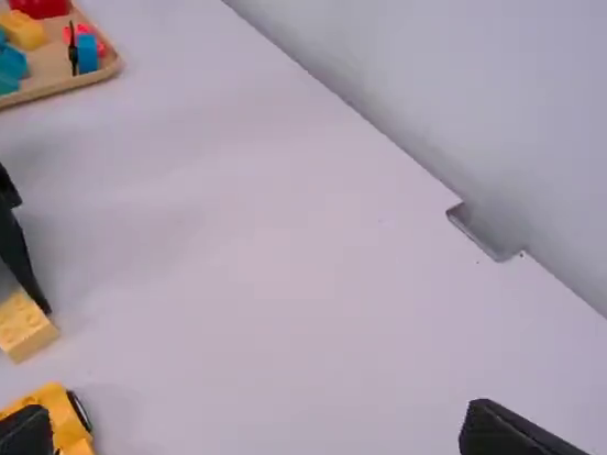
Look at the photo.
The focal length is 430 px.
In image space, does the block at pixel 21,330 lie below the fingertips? No.
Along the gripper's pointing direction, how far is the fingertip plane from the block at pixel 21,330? 15.7 centimeters.
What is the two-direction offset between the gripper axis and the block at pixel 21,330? Left by 15.1 centimeters and down by 8.2 centimeters.
